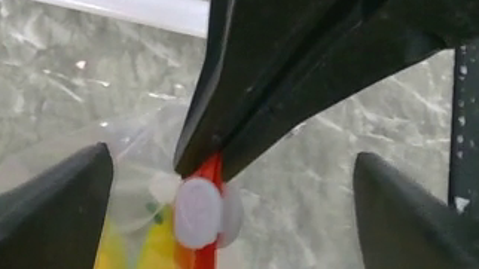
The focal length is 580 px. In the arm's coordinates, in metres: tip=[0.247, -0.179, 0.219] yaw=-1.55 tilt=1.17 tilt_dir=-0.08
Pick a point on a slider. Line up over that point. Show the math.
Slider: pixel (201, 214)
Where the gripper would land: (230, 160)
Error right in the picture ≈ -0.009 m
Error up in the picture ≈ -0.015 m
Picture right, in the arm's axes = (cos(yaw), sin(yaw)) = (cos(-1.55), sin(-1.55)) = (0.021, -1.000)
Picture up, in the arm's axes = (-sin(yaw), cos(yaw)) = (1.000, 0.021)
Move = error right * picture right + error up * picture up = -0.009 * (0.021, -1.000) + (-0.015) * (1.000, 0.021) = (-0.015, 0.009) m
Target = tip + move = (0.247, -0.179) + (-0.015, 0.009) = (0.232, -0.170) m
Length of the move = sqrt((-0.015)^2 + 0.009^2) = 0.017 m
Lined up before moving (within 0.02 m)? 0.017 < 0.02, so yes
